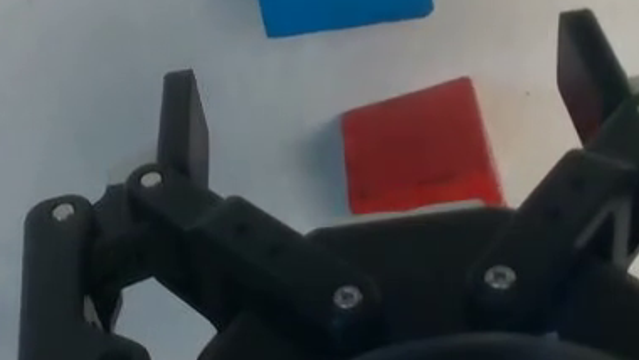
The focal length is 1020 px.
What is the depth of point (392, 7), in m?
0.290
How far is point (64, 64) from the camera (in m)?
0.365
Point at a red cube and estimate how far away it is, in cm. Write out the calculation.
Location: (416, 148)
Edges: (345, 154), (488, 140)
Span in the image = √((488 − 345)² + (154 − 140)²) = 144 px
Real span ≈ 5.0 cm
Depth = focal length × real span ÷ span in the image = 1020 × 5.0 ÷ 144 = 35.4 cm
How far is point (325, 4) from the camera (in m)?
0.289
